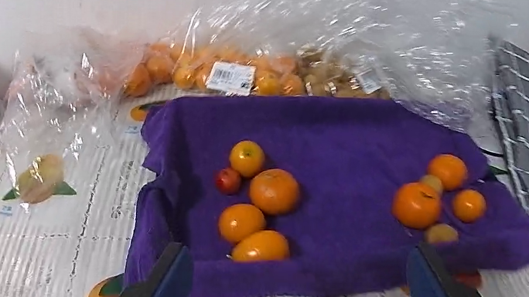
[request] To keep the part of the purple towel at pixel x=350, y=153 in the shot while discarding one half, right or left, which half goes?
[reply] Left
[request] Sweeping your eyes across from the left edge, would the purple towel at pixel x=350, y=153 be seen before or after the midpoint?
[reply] After
